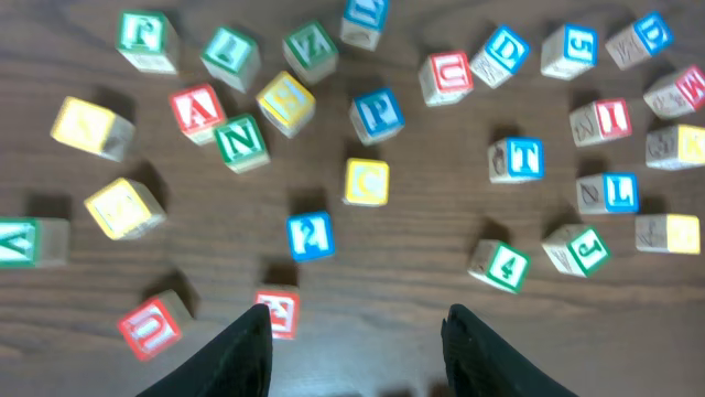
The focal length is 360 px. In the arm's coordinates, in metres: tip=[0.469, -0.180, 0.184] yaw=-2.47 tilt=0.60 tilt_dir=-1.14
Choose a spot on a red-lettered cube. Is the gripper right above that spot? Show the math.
Red-lettered cube: at (196, 108)
Going straight down, the gripper lands at: (314, 271)
Gap right in the image ≈ -0.086 m
Gap up in the image ≈ 0.113 m
Image right, in the arm's axes = (cos(yaw), sin(yaw)) = (cos(-2.47), sin(-2.47)) = (-0.783, -0.622)
Image up, in the arm's axes = (-sin(yaw), cos(yaw)) = (0.622, -0.783)
Move = gap right × image right + gap up × image up = -0.086 × (-0.783, -0.622) + 0.113 × (0.622, -0.783) = (0.138, -0.035) m
Goal = tip + move = (0.469, -0.180) + (0.138, -0.035) = (0.607, -0.215) m
Distance to move = √(0.138² + (-0.035)²) = 0.142 m
Lined up (within 0.02 m)? 0.142 ≥ 0.02, so no
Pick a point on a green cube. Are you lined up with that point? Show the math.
Green cube: at (238, 137)
Going straight down, the gripper lands at: (314, 271)
Gap right in the image ≈ -0.056 m
Gap up in the image ≈ 0.095 m
Image right, in the arm's axes = (cos(yaw), sin(yaw)) = (cos(-2.47), sin(-2.47)) = (-0.783, -0.622)
Image up, in the arm's axes = (-sin(yaw), cos(yaw)) = (0.622, -0.783)
Move = gap right × image right + gap up × image up = -0.056 × (-0.783, -0.622) + 0.095 × (0.622, -0.783) = (0.103, -0.040) m
Goal = tip + move = (0.469, -0.180) + (0.103, -0.040) = (0.572, -0.220) m
Distance to move = √(0.103² + (-0.040)²) = 0.110 m
Lined up (within 0.02 m)? 0.110 ≥ 0.02, so no
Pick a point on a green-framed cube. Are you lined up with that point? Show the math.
Green-framed cube: at (231, 58)
Going straight down, the gripper lands at: (314, 271)
Gap right in the image ≈ -0.064 m
Gap up in the image ≈ 0.152 m
Image right, in the arm's axes = (cos(yaw), sin(yaw)) = (cos(-2.47), sin(-2.47)) = (-0.783, -0.622)
Image up, in the arm's axes = (-sin(yaw), cos(yaw)) = (0.622, -0.783)
Move = gap right × image right + gap up × image up = -0.064 × (-0.783, -0.622) + 0.152 × (0.622, -0.783) = (0.145, -0.079) m
Goal = tip + move = (0.469, -0.180) + (0.145, -0.079) = (0.614, -0.259) m
Distance to move = √(0.145² + (-0.079)²) = 0.165 m
Lined up (within 0.02 m)? 0.165 ≥ 0.02, so no
